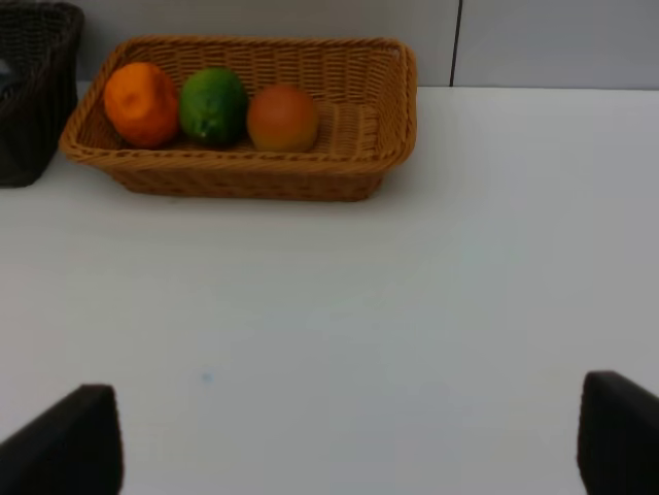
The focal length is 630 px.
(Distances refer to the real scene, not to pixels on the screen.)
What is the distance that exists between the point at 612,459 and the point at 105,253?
475mm

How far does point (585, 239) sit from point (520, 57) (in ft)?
0.707

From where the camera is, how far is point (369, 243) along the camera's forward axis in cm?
51.6

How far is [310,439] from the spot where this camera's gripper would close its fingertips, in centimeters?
29.9

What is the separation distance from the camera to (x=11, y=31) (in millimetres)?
603

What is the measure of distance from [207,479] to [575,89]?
20.29 inches

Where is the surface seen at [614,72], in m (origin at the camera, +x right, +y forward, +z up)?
(0.281, 0.631, 0.175)

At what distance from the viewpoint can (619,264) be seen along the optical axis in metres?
0.492

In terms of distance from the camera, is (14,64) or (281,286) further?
(14,64)

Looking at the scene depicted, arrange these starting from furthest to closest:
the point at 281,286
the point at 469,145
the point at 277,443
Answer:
the point at 469,145, the point at 281,286, the point at 277,443

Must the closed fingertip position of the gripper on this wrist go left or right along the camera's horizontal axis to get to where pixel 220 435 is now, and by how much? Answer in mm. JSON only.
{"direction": "left", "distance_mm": 74}

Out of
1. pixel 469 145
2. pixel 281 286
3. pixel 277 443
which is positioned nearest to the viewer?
pixel 277 443

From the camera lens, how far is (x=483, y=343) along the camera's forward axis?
0.448 meters

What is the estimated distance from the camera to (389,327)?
46.0 cm

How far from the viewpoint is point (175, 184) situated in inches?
21.18

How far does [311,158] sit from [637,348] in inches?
10.81

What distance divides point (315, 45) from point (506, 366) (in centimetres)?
34.7

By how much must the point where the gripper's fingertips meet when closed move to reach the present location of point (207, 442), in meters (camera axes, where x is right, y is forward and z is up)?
(-0.082, 0.285, -0.095)

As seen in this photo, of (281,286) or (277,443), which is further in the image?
(281,286)

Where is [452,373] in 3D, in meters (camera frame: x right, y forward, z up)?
(0.083, 0.433, -0.086)

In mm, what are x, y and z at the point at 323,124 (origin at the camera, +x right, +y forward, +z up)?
(-8, 617, 123)

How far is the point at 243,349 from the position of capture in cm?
45.2

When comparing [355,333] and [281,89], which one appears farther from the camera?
[281,89]

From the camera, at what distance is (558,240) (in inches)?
20.15

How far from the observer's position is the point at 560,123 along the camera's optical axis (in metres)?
0.613

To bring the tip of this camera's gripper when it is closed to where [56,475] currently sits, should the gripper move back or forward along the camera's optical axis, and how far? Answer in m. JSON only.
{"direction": "back", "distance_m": 0.025}

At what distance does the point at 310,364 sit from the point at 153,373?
0.359 feet
